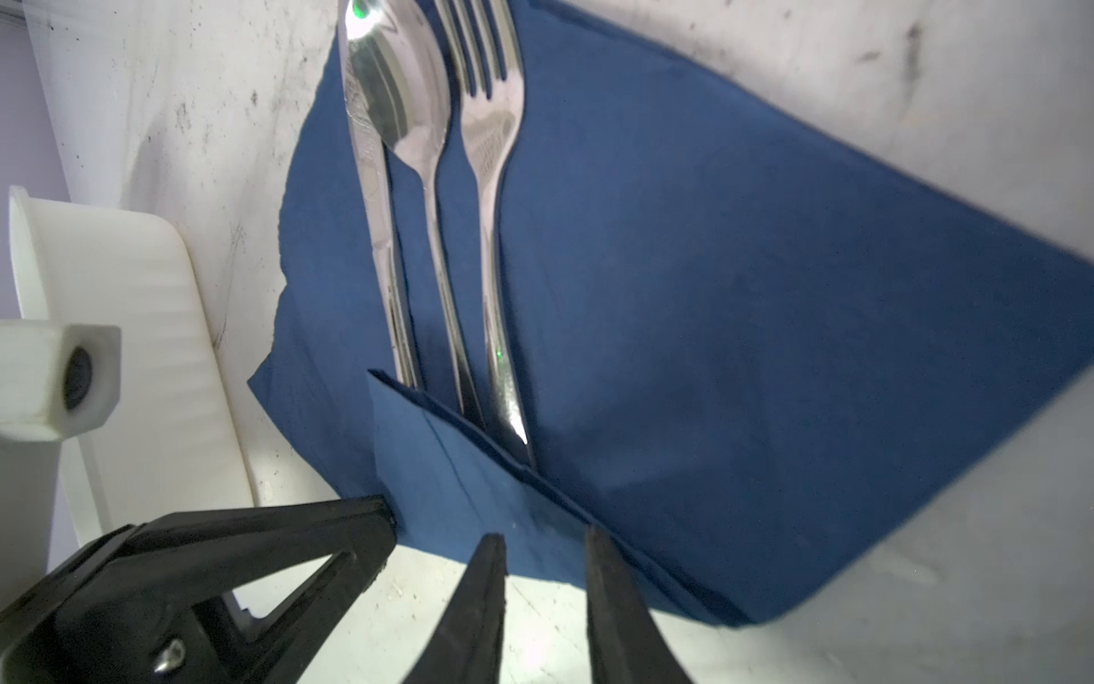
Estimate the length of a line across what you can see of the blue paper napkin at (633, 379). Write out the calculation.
Actual span ≈ 12.2 cm
Edge pixels: (545, 577), (760, 100)
Apparent span = √((760 − 545)² + (577 − 100)²) = 523 px
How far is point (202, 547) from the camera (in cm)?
11.9
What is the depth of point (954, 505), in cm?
6.7
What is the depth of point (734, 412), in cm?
8.1
